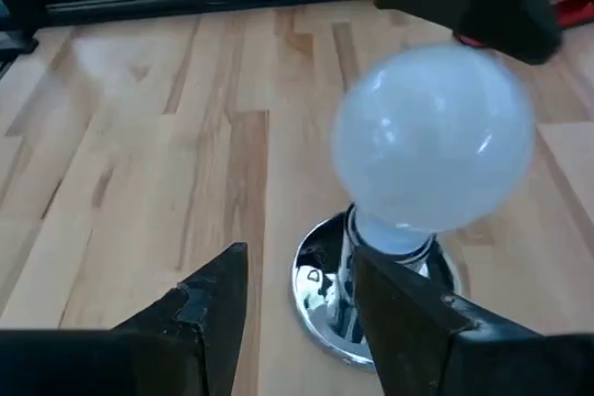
Question: If this photo were rotated a quarter turn clockwise, which part would the bulb at <408, 124> end up in, bottom or top?
Answer: Bottom

Question: Pushing the bulb at <408, 124> from its left side in the image, would it travel toward the edge or the middle of the photo?
Answer: The edge

